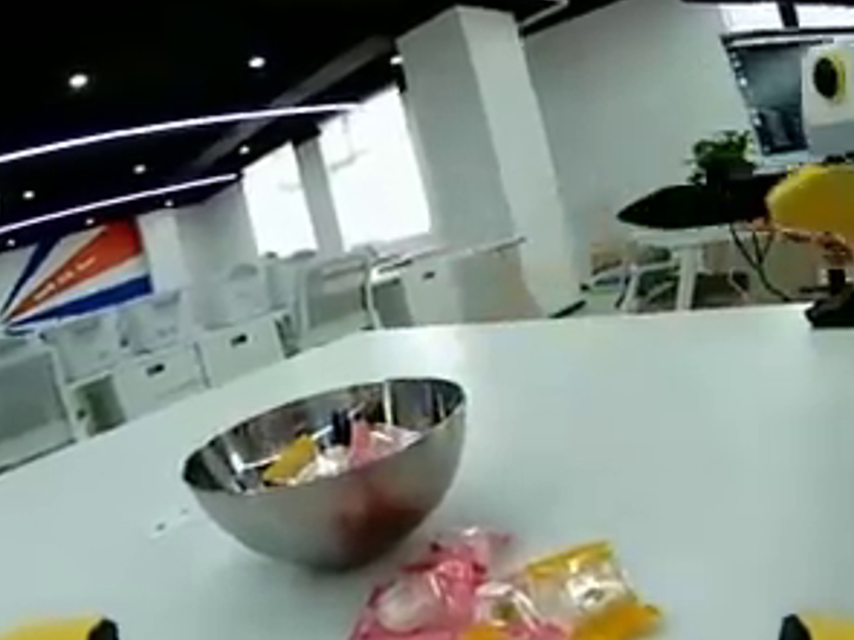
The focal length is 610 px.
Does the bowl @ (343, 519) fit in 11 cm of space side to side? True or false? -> False
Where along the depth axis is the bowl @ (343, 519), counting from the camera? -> I'd say 33.0 cm.
